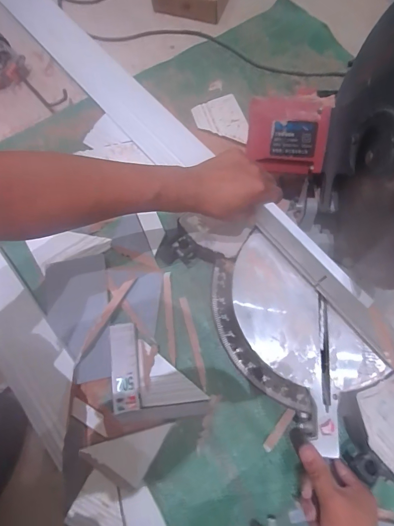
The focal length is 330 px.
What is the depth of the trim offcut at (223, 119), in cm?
69.5
